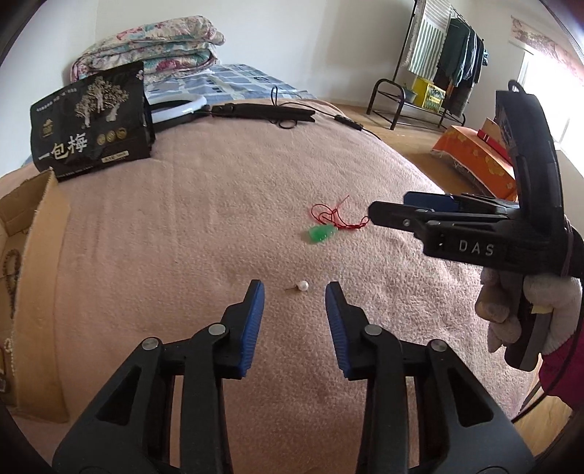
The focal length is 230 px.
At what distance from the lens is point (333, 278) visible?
190 mm

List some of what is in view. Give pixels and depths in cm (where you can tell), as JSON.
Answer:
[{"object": "red cord", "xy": [351, 227]}, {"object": "ring light", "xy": [179, 109]}, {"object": "bead string", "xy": [11, 270]}, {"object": "white pearl earring", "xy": [301, 286], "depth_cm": 17.5}, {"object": "black snack bag", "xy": [91, 120]}, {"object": "pink blanket", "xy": [204, 226], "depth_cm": 20.5}]

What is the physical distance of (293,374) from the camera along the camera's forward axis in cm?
13.1

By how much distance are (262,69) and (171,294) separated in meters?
1.69

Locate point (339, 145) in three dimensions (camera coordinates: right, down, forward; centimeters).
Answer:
(8.5, -15.2, 37.9)

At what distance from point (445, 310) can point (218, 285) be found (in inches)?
8.53

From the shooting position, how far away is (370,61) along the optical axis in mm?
1545

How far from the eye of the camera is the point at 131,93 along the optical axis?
210 mm

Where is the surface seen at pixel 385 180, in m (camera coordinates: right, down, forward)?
(0.142, -0.075, 0.318)

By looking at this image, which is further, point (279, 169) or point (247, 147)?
point (247, 147)

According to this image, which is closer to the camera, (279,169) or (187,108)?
(279,169)

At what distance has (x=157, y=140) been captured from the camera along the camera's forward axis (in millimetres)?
316

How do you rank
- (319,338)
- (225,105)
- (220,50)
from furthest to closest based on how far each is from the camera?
(220,50) → (225,105) → (319,338)

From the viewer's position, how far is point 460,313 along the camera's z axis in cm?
17.7

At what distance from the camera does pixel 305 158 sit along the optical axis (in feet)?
1.06

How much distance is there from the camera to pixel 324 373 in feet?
0.43

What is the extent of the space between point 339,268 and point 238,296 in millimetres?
91

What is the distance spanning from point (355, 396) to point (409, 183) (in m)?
0.32
